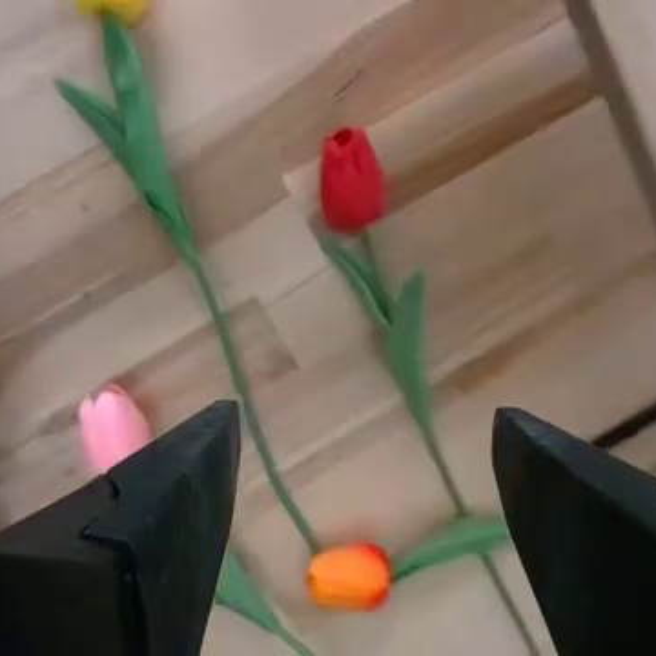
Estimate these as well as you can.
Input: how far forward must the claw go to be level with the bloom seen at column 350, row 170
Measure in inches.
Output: The bloom seen at column 350, row 170: 7.3 in.
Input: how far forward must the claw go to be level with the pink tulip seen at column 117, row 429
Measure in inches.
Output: The pink tulip seen at column 117, row 429: 5.6 in.
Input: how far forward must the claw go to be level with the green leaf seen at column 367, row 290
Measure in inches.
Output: The green leaf seen at column 367, row 290: 7.9 in.
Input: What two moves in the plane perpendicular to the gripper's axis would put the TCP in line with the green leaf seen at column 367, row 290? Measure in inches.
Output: Move the gripper 0.5 in to the right and 1.1 in down.
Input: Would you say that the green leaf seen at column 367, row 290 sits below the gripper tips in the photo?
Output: No.
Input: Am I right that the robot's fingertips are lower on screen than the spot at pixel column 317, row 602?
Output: No.
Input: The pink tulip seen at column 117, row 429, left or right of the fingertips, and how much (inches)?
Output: Probably 4.1 in to the left.
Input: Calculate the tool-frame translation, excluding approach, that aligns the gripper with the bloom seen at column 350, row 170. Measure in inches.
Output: To center the bloom seen at column 350, row 170 on the tool axis, the gripper moves 0.1 in to the right and 1.3 in up.
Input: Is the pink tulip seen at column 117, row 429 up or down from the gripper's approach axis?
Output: It's down.
